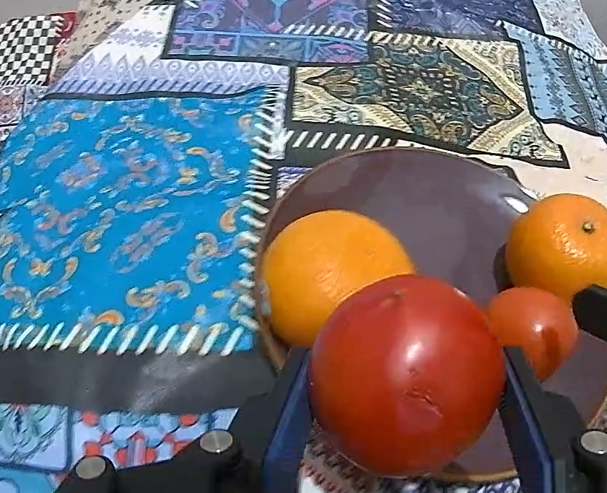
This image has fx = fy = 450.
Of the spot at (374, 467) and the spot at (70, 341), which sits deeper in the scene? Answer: The spot at (70, 341).
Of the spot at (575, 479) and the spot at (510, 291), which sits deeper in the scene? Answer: The spot at (510, 291).
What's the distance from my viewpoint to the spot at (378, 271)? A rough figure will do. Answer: 0.17 m.
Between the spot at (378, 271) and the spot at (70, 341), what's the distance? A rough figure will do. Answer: 0.15 m.
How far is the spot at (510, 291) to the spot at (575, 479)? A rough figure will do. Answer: 0.13 m.
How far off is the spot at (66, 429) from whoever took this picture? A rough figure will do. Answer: 0.17 m.
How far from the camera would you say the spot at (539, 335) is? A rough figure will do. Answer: 0.16 m.
